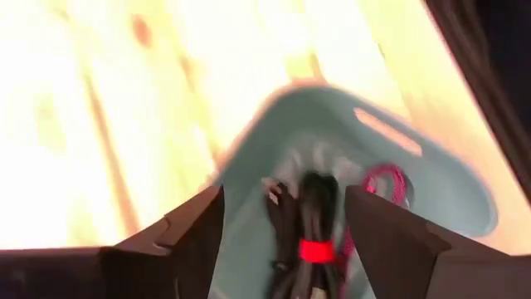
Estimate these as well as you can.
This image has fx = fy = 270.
The alignment correction needed for the red strap near x=316, y=250 in the gripper's frame is 1.1 inches right and 3.4 inches down.
Measured along the approach axis, the fingertips are short of the red strap near x=316, y=250 by 2.8 inches.
